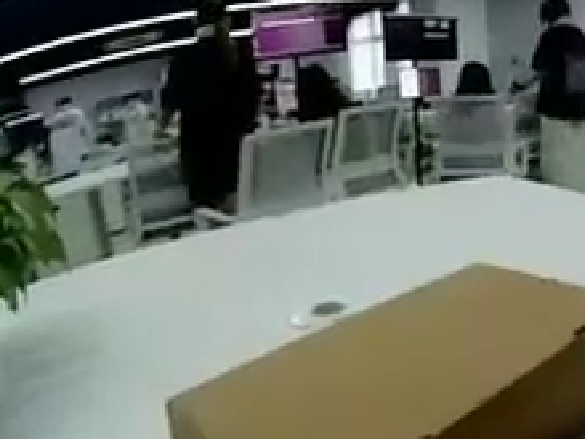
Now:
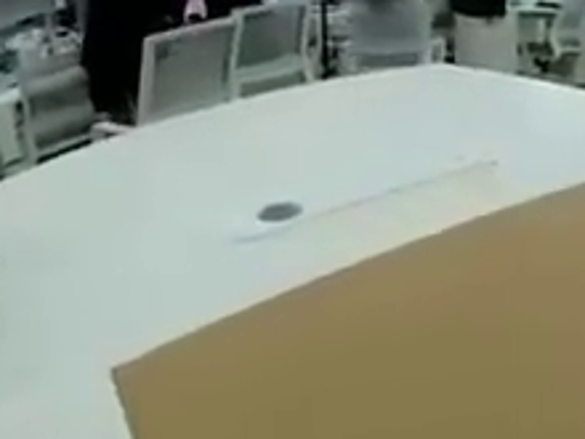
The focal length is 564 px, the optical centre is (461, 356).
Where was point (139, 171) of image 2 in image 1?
[230, 264]
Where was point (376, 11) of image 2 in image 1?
[462, 115]
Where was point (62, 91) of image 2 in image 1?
[165, 172]
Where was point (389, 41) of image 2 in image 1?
[474, 144]
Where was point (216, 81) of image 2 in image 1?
[310, 179]
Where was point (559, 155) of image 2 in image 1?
[563, 264]
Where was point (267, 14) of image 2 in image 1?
[359, 116]
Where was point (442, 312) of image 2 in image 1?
[359, 367]
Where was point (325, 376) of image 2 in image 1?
[290, 392]
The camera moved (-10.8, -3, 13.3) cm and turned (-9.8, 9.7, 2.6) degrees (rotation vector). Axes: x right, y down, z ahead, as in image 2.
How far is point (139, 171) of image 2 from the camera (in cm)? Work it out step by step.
In image 1: (230, 264)
Lens distortion: too large to triangulate
Depth by eye ≈ 60.4 cm
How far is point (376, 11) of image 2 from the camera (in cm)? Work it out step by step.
In image 1: (462, 115)
Lens distortion: too large to triangulate
Depth by eye ≈ 283.2 cm
